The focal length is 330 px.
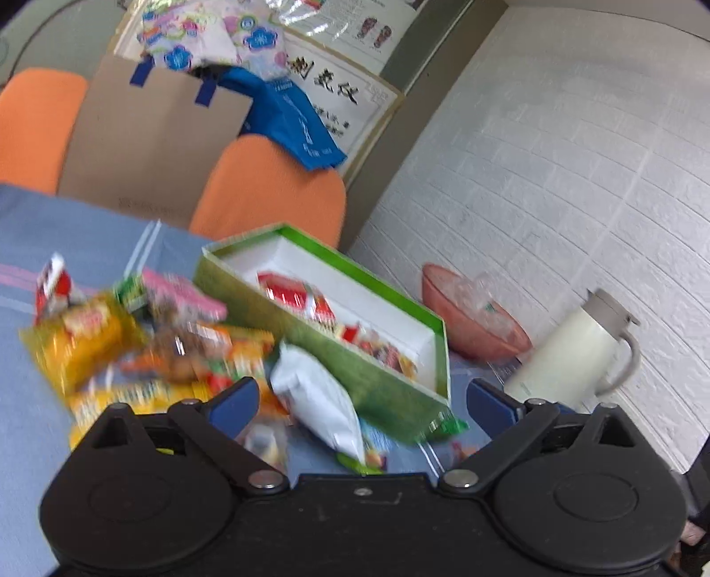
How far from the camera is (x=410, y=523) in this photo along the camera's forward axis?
50 mm

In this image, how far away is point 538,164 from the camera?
668 mm

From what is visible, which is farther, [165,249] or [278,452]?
[165,249]

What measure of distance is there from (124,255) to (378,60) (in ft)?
3.086

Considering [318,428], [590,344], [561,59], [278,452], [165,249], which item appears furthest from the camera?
[561,59]

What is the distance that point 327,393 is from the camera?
236 mm

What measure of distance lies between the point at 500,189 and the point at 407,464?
70.9cm

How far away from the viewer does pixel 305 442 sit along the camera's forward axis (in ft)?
0.831

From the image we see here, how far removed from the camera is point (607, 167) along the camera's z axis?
52.3 centimetres

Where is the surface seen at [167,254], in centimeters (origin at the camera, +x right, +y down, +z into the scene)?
(-24.4, -6.2, 35.3)

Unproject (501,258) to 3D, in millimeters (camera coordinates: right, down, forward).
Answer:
(318, -107, 722)

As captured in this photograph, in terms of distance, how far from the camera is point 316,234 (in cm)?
77.0

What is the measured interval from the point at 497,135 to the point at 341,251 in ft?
2.339

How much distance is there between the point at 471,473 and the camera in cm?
6.2

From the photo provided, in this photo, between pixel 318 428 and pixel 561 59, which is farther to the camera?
pixel 561 59

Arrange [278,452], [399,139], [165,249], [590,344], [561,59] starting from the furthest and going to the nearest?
[399,139], [561,59], [590,344], [165,249], [278,452]

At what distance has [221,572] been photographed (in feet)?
0.113

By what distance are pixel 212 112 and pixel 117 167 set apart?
0.827ft

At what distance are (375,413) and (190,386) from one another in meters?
0.172

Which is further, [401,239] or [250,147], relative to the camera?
[401,239]

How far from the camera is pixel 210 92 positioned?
574mm

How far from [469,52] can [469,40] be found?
0.157ft

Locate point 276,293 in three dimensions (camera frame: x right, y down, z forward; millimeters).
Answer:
(-96, -12, 350)
